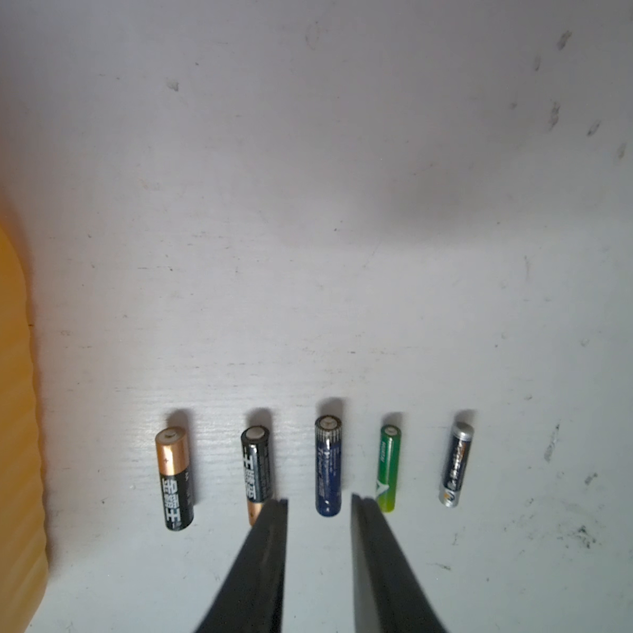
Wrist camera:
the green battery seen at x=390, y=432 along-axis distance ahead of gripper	7.0 cm
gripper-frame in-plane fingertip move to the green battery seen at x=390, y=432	Right 3.7 cm / down 3.8 cm
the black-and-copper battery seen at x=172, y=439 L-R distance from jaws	Left 6.7 cm
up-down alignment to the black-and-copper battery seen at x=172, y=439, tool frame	Down 3.6 cm
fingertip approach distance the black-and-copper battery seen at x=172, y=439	6.2 cm
